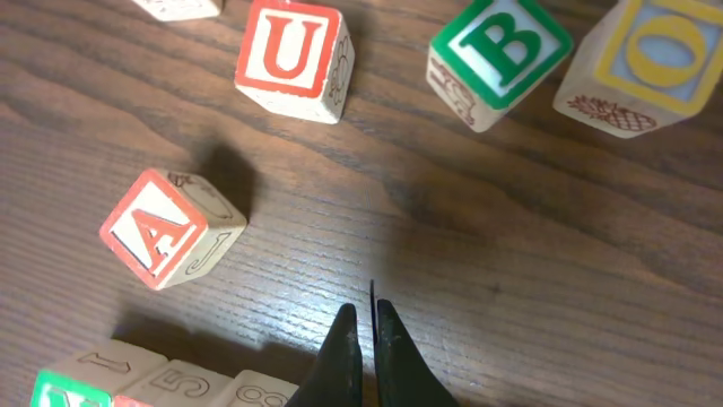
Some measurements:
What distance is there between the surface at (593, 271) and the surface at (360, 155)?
93 mm
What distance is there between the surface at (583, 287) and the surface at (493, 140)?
61 mm
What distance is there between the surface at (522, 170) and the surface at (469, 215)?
25 mm
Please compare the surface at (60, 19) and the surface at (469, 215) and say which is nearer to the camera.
the surface at (469, 215)
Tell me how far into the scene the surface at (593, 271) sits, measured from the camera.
129 mm
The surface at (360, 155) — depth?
142 mm
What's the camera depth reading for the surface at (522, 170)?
133 mm
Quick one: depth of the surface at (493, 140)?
135 mm
